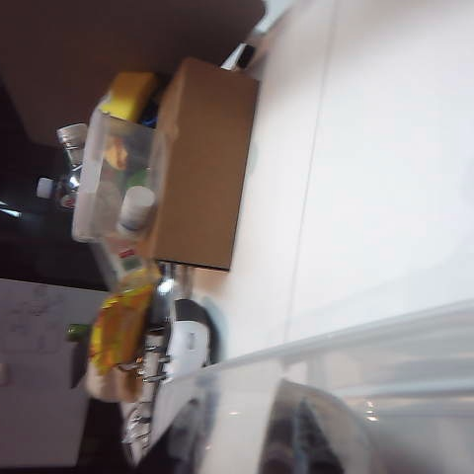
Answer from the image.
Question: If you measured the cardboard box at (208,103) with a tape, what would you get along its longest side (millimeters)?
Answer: Roughly 236 millimetres.

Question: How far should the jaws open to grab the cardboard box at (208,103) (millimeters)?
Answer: Looks like 90 millimetres.

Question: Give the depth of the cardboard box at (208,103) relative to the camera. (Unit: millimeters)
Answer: Close to 532 millimetres.

